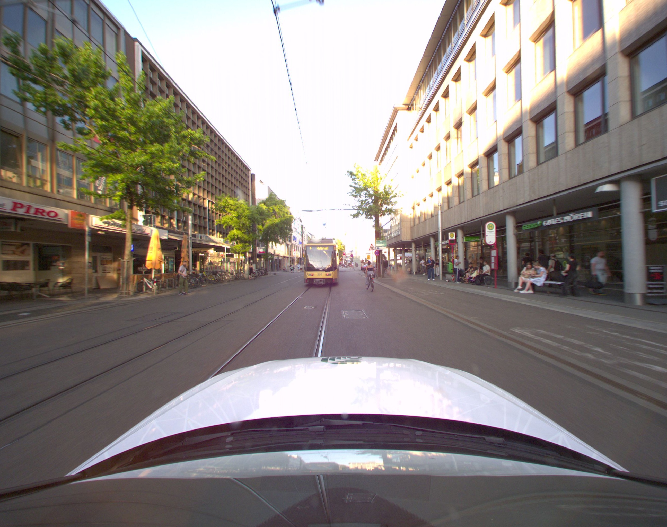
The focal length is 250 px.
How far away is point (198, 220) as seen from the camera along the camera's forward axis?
26572 mm

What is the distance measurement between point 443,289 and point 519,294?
416 centimetres

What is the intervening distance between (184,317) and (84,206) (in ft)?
40.4

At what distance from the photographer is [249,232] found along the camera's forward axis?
28038mm

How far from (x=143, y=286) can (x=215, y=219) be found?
59.3 feet

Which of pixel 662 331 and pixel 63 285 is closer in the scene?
pixel 662 331

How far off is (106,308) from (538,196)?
58.2 ft

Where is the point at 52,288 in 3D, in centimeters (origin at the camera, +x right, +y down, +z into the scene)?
(-1499, 137, 1309)

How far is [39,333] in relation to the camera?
235 inches

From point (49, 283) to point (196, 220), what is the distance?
13.7 m

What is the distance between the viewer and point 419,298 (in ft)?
36.2

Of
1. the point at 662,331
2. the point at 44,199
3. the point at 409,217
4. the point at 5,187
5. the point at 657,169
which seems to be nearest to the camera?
the point at 662,331

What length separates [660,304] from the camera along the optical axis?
23.6ft

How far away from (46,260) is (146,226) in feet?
17.0

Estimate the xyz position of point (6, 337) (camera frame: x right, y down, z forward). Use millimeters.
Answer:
(-7527, 1684, 5654)

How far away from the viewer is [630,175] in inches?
292

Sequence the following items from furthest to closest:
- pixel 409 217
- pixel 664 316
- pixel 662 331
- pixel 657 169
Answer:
pixel 409 217 → pixel 657 169 → pixel 664 316 → pixel 662 331

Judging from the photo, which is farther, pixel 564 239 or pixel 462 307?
pixel 564 239

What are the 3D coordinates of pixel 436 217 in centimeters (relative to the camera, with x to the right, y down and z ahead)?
(824, -371, 2100)

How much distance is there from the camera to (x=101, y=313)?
834 cm

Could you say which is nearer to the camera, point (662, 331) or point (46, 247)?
point (662, 331)

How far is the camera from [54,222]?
1028 centimetres

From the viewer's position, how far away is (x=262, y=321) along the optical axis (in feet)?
22.6
